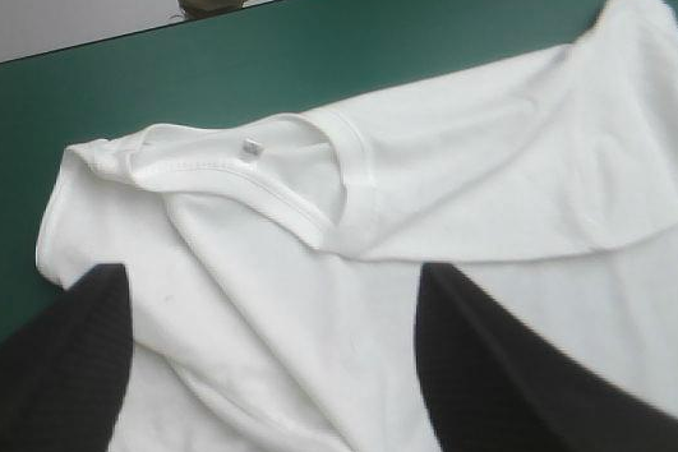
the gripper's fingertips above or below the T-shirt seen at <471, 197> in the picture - below
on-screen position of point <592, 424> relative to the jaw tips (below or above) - below
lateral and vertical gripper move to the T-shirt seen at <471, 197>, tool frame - right 14.2cm, down 12.5cm
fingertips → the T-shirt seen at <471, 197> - 35.8cm
